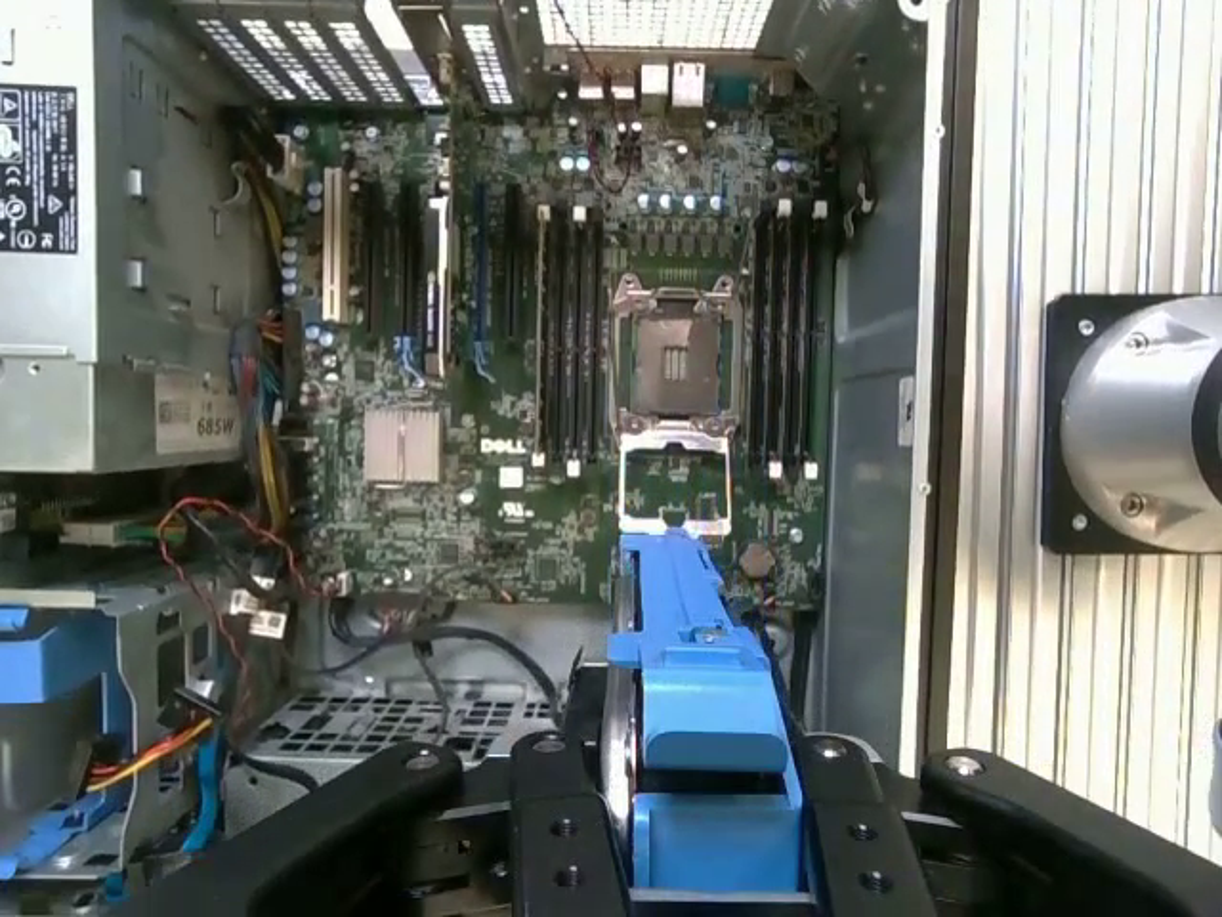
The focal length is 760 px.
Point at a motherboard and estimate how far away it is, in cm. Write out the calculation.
Position in the image: (566, 306)
Endpoints: (305, 343), (828, 352)
Apparent span = √((828 - 305)² + (352 - 343)²) = 523 px
Actual span ≈ 30.6 cm
Distance from the camera = focal length · actual span / apparent span = 760 · 30.6 / 523 = 44.5 cm
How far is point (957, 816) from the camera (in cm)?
10.7
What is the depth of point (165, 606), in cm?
34.6
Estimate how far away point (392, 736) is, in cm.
41.2
